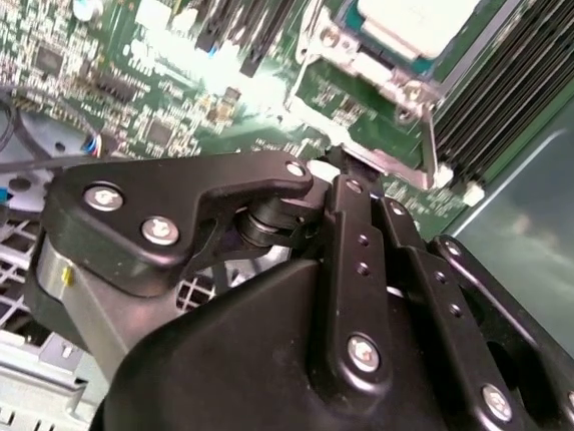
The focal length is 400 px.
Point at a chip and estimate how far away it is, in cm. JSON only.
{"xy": [47, 60], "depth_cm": 18.6}
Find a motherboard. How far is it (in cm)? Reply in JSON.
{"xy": [422, 62], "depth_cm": 17.8}
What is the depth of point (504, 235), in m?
0.19
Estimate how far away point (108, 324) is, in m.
0.07
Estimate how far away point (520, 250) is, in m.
0.18
